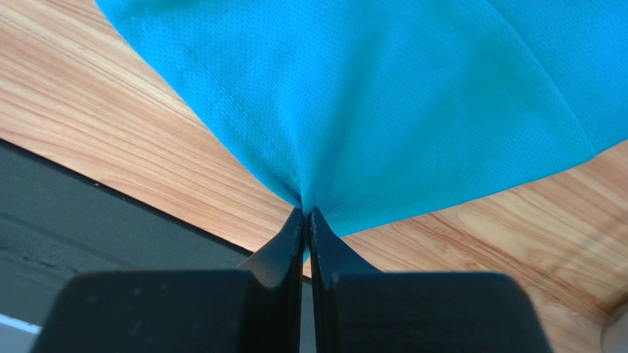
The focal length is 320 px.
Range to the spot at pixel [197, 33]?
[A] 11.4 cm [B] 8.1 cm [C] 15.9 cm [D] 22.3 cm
[A]

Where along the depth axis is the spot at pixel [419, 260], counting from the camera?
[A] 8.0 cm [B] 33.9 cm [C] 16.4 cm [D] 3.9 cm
[C]

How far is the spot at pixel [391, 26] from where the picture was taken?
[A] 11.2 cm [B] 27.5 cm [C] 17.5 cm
[A]

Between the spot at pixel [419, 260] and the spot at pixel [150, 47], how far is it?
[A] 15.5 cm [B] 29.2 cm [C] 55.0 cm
[A]

